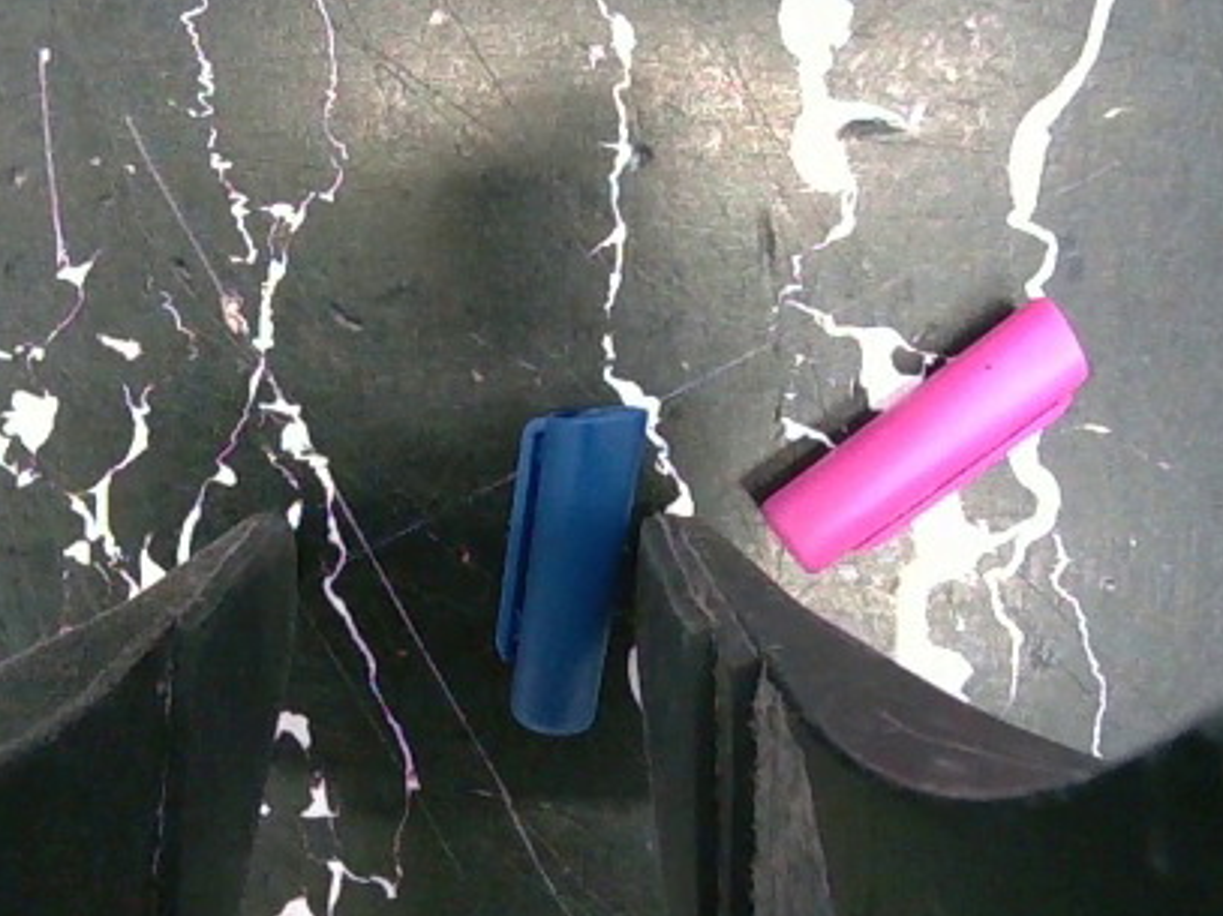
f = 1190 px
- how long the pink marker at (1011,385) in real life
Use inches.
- approx. 1.6 in
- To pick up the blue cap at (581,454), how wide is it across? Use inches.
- approx. 0.6 in
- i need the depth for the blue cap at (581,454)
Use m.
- approx. 0.143 m
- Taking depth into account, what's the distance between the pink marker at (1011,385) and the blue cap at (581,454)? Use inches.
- approx. 2.0 in
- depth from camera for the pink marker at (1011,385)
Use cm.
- approx. 13.7 cm
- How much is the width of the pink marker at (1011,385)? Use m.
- approx. 0.013 m
